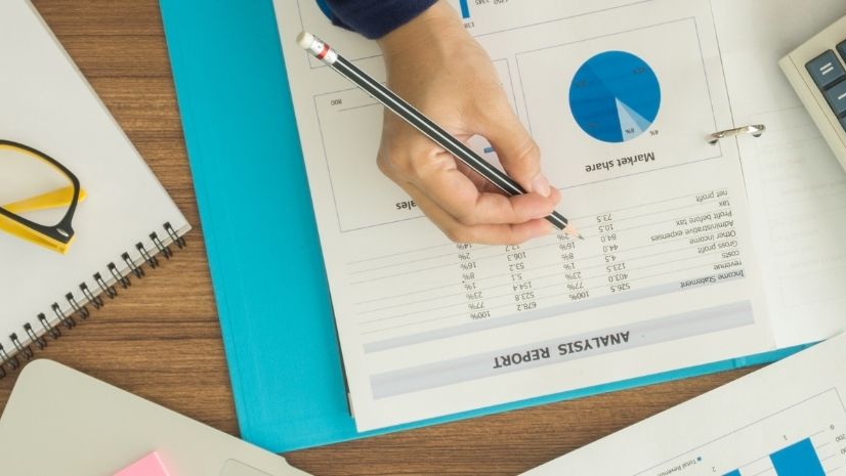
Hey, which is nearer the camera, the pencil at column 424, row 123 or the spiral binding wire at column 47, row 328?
the pencil
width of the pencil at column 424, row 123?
6 mm
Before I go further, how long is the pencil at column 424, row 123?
151 mm
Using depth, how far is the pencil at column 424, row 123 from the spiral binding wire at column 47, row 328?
238 mm
